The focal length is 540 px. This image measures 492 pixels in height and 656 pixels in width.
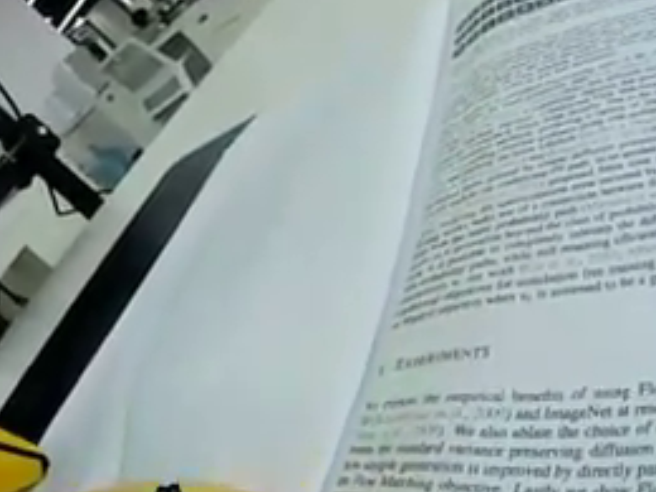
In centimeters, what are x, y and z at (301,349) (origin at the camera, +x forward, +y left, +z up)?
(15.0, 0.7, -2.9)

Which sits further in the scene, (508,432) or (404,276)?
(404,276)

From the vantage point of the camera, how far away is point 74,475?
0.576ft

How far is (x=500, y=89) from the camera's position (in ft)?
0.572

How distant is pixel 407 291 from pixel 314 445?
0.149ft

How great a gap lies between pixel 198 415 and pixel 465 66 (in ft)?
0.537

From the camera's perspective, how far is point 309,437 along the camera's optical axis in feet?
0.400

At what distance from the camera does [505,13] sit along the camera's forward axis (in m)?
0.208

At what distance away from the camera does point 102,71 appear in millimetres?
3221

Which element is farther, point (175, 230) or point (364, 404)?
point (175, 230)

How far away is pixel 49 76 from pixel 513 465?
4687 mm

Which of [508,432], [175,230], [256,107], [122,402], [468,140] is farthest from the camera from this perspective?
[256,107]

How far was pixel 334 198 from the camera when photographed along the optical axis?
0.203 meters

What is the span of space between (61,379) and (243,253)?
0.463 ft

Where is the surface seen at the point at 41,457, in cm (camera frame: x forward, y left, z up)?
(19.7, 12.1, -9.6)

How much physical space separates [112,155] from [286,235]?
13.399 ft

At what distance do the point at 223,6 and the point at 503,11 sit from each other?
8.659 feet

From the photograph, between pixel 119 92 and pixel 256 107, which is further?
pixel 119 92

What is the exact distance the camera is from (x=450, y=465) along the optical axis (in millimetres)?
94

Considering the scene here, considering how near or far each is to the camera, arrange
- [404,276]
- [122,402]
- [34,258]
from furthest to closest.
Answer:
[34,258], [122,402], [404,276]

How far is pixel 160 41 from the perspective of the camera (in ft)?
9.910

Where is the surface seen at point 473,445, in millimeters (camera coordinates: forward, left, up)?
(94, -29, -36)

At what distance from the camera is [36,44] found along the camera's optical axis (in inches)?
153.50
